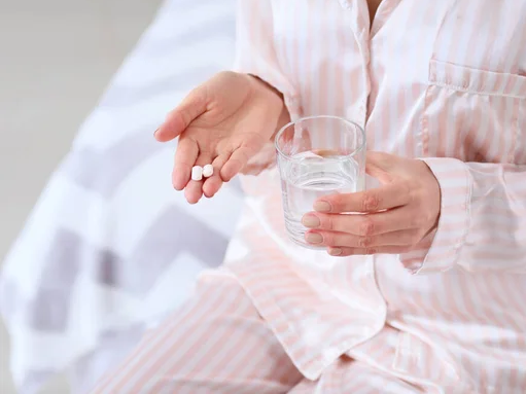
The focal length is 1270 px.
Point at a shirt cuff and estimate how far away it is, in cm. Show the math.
Pixel: (448, 218)
Edges: (432, 272), (460, 160)
Size in the image = √((460 − 432)² + (272 − 160)²) = 115 px
Physical size ≈ 10.4 cm
Distance = focal length × physical size ÷ size in the image = 1270 × 10.4 ÷ 115 = 114.9 cm
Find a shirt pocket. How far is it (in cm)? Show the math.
Pixel: (472, 113)
Edges: (422, 113), (524, 112)
Size in the image = √((524 − 422)² + (113 − 112)²) = 102 px
Physical size ≈ 9.6 cm
Distance = focal length × physical size ÷ size in the image = 1270 × 9.6 ÷ 102 = 119.5 cm
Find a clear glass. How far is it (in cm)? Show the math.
Pixel: (317, 166)
Edges: (287, 234), (340, 118)
Size in the image = √((340 − 287)² + (234 − 118)²) = 128 px
Physical size ≈ 11.4 cm
Distance = focal length × physical size ÷ size in the image = 1270 × 11.4 ÷ 128 = 113.1 cm
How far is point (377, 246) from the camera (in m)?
1.106
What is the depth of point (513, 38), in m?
1.156
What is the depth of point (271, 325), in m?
1.293
